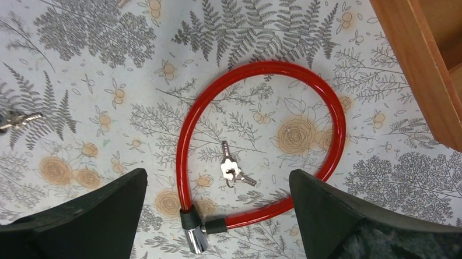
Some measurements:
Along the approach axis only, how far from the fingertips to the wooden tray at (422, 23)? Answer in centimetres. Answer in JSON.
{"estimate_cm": 11.1}
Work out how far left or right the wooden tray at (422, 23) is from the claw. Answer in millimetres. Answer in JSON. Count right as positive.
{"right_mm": 156}
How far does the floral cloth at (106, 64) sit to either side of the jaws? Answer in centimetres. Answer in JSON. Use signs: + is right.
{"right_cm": -11.7}
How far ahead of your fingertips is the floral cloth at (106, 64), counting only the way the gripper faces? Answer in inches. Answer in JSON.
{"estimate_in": 5.8}
